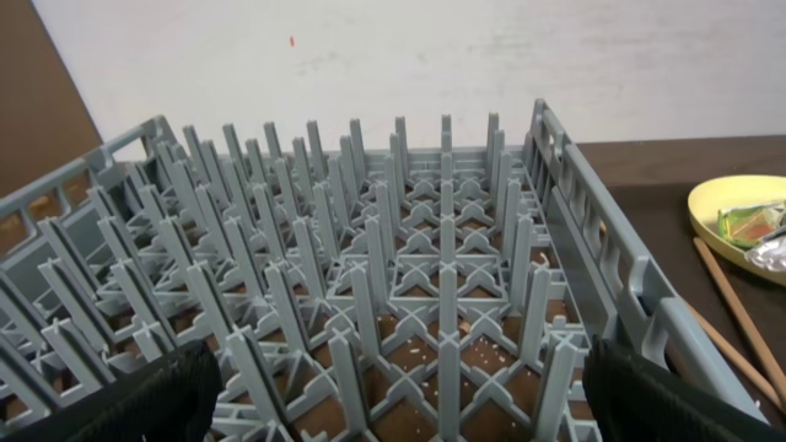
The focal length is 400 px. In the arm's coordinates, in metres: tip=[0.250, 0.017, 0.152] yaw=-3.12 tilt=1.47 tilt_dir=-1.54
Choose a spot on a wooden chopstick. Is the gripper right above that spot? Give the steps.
Wooden chopstick: pixel (752, 333)
Going straight down, the gripper lands: below the image
Error right in the image ≈ 0.241 m
Error up in the image ≈ 0.133 m
Image right, in the arm's axes = (cos(yaw), sin(yaw)) = (cos(-3.12), sin(-3.12)) = (-1.000, -0.022)
Image up, in the arm's axes = (-sin(yaw), cos(yaw)) = (0.022, -1.000)
Move = error right × image right + error up × image up = 0.241 × (-1.000, -0.022) + 0.133 × (0.022, -1.000) = (-0.238, -0.138) m
New position = tip + move = (0.250, 0.017) + (-0.238, -0.138) = (0.012, -0.121) m
Distance to move = √((-0.238)² + (-0.138)²) = 0.275 m
Lined up (within 0.02 m)? 0.275 ≥ 0.02, so no
